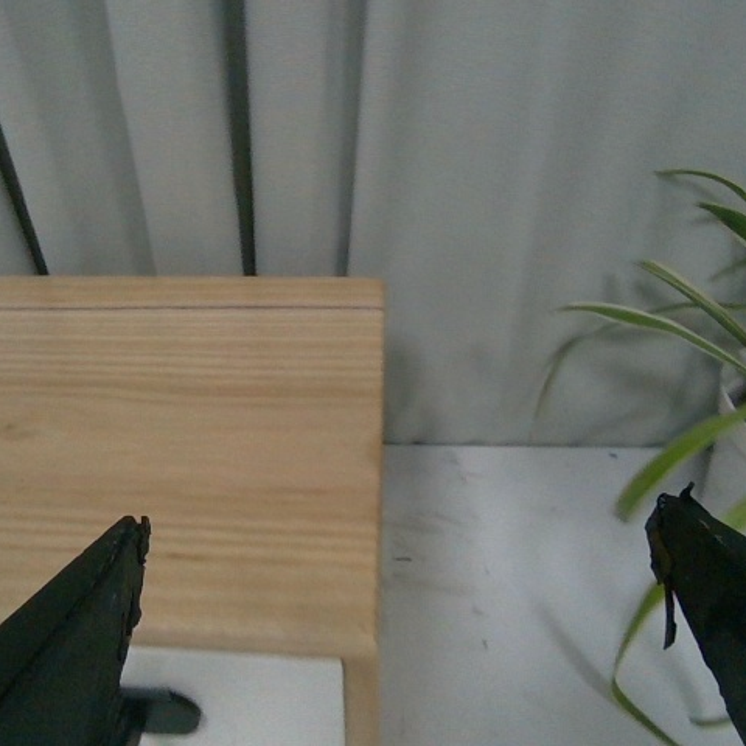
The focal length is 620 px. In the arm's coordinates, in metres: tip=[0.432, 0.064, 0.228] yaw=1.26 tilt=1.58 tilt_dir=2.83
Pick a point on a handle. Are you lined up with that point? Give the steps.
Handle: at (157, 714)
Spot straight below the gripper: below the image
Error right in the image ≈ -0.073 m
Error up in the image ≈ 0.055 m
Image right, in the arm's axes = (cos(yaw), sin(yaw)) = (cos(1.26), sin(1.26)) = (0.306, 0.952)
Image up, in the arm's axes = (-sin(yaw), cos(yaw)) = (-0.952, 0.306)
Move = error right * image right + error up * image up = -0.073 * (0.306, 0.952) + 0.055 * (-0.952, 0.306) = (-0.075, -0.053) m
Goal = tip + move = (0.432, 0.064) + (-0.075, -0.053) = (0.357, 0.011) m
Length of the move = sqrt((-0.075)^2 + (-0.053)^2) = 0.092 m
Lined up (within 0.02 m)? 0.092 >= 0.02, so no
